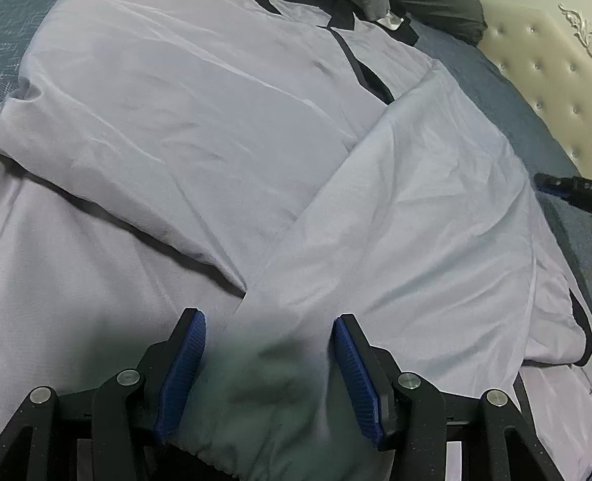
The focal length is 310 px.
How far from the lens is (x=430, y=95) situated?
0.258m

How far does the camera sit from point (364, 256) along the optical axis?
14.2 cm

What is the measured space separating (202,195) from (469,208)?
0.183 m

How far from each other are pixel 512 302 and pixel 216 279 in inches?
7.53

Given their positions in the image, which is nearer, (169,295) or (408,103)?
(169,295)

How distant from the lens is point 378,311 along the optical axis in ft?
0.432

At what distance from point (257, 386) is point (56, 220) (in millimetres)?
90

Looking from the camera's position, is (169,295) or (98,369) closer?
(98,369)

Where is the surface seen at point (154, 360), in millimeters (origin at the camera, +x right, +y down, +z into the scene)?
(-38, 33, 75)

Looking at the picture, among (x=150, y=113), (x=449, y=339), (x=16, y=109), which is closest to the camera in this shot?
(x=16, y=109)

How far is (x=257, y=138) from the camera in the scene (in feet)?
0.469

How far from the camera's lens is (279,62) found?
18.3 cm

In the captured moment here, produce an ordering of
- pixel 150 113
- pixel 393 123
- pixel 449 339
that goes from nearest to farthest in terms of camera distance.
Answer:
pixel 150 113 < pixel 449 339 < pixel 393 123

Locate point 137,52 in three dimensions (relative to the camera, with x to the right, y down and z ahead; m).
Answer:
(-0.081, -0.099, 0.127)

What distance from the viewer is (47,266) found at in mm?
79

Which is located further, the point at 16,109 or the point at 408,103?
the point at 408,103

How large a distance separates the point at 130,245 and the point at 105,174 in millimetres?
27

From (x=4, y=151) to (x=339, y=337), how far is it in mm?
139

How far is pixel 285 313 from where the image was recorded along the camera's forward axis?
10.8 centimetres

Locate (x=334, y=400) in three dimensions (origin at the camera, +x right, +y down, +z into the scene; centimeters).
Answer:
(1.5, 5.7, 10.2)

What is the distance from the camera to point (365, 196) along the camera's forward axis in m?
0.152

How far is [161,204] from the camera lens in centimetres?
10.1

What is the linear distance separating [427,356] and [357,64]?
215mm
